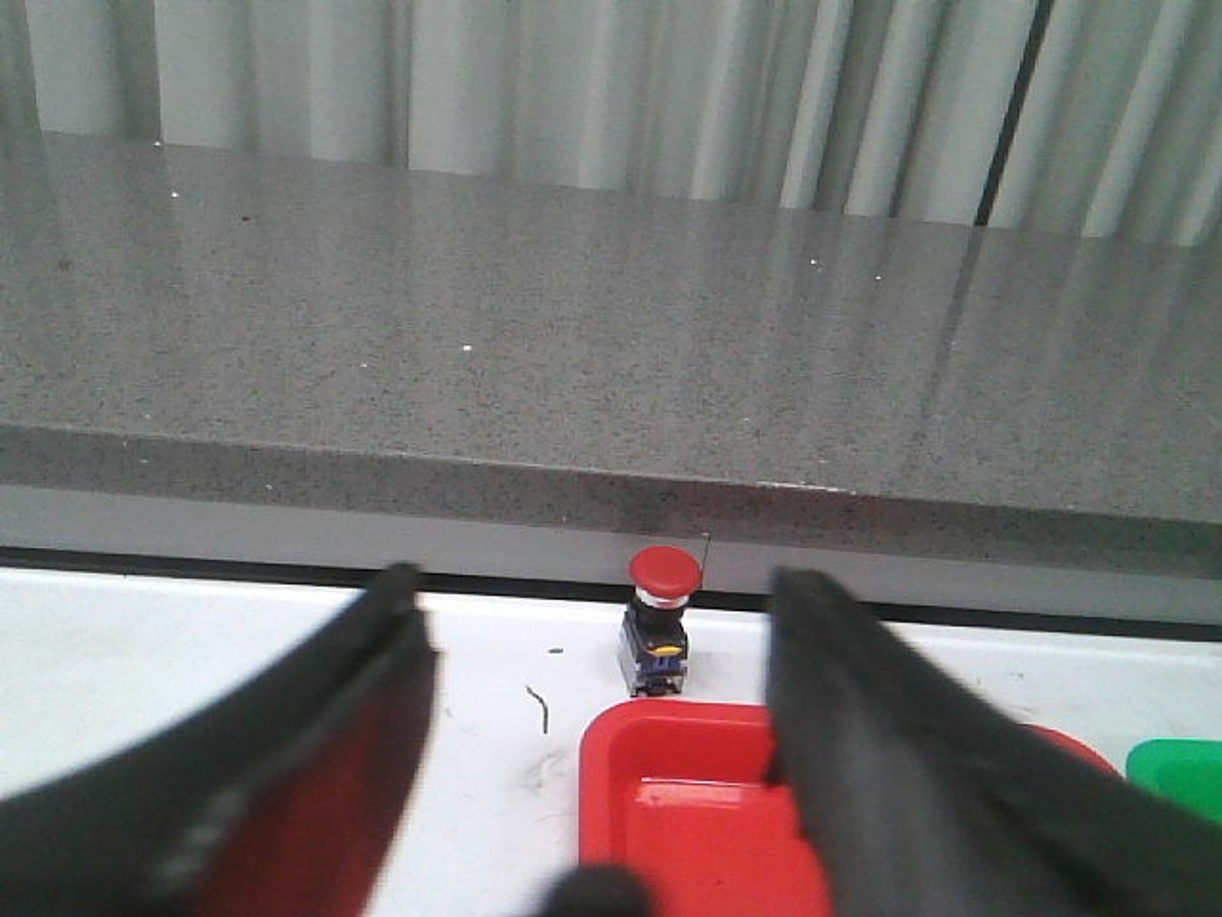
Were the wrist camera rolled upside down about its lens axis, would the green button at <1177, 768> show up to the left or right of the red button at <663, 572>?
Left.
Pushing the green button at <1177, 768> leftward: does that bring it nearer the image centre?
Yes.
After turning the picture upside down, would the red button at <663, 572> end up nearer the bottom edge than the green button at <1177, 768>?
Yes.
